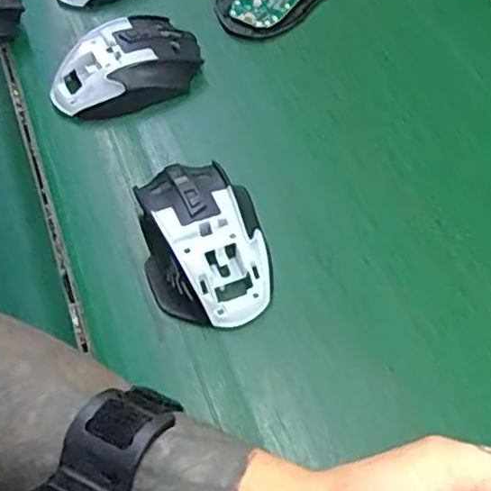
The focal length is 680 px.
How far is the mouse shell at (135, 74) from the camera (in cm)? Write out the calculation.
Edges: (50, 96), (199, 46)
Real size: about 11.9 cm
Apparent size = sqrt((199 - 50)^2 + (96 - 46)^2) = 157 px
Distance = focal length * real size / apparent size = 680 * 11.9 / 157 = 51.5 cm
